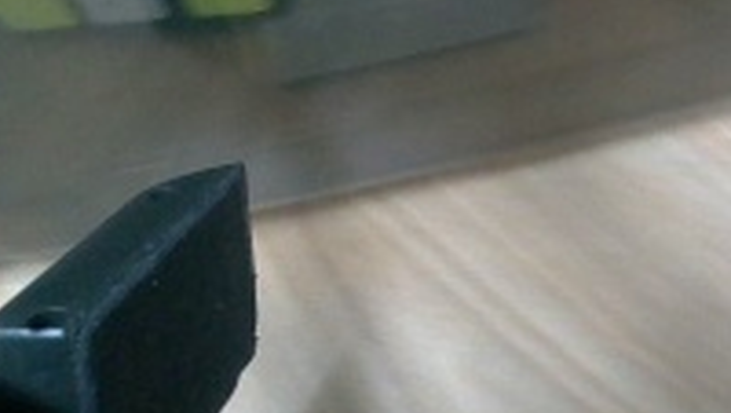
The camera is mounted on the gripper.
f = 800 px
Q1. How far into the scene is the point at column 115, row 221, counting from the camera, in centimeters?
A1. approx. 8.3 centimeters

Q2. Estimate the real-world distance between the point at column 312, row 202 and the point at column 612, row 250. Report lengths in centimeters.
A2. approx. 5.0 centimeters

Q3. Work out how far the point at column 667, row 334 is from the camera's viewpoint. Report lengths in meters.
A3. approx. 0.112 meters

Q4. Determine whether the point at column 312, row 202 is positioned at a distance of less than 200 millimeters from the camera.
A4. yes

